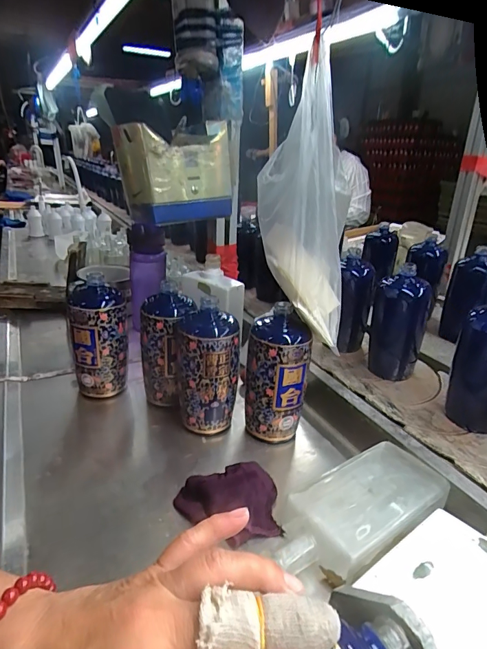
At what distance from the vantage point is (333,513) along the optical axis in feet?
1.254

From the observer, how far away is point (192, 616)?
0.602ft

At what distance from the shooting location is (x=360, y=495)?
16.01 inches

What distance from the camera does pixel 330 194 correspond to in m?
0.458

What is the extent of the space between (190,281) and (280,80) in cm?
175.0

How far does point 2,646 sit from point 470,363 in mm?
571

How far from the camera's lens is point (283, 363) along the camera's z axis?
49.4cm

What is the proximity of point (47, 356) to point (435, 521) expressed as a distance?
718mm

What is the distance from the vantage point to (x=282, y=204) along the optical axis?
504mm

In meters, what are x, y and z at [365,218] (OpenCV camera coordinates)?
(0.668, -0.581, 2.166)

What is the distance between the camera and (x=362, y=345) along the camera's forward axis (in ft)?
2.551

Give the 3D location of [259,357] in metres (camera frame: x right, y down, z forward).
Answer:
(0.020, 0.041, 0.502)

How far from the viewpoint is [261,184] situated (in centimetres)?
50.7

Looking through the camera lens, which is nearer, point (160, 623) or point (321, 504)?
point (160, 623)

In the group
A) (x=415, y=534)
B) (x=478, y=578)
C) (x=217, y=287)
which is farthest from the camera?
(x=217, y=287)

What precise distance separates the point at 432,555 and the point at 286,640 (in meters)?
0.236

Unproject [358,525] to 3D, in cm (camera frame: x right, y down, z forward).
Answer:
(10.9, 19.0, 37.4)

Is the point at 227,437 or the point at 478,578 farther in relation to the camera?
the point at 227,437

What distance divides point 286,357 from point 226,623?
0.334 meters

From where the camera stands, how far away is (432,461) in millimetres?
475

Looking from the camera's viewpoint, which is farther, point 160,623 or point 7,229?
point 7,229

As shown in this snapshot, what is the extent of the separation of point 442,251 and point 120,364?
0.729m

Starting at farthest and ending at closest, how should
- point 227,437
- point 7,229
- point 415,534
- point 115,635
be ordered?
point 7,229
point 227,437
point 415,534
point 115,635
